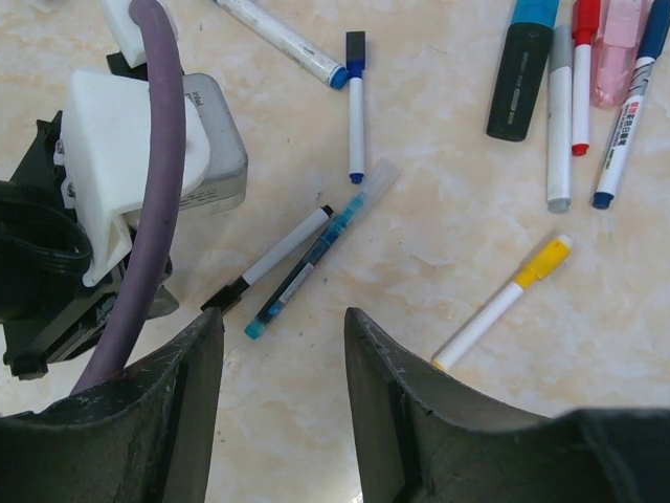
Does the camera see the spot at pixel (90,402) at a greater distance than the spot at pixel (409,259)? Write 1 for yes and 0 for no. 0
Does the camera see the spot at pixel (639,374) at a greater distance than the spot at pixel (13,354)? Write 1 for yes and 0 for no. 1
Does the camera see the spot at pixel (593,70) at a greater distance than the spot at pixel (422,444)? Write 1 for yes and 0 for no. 1
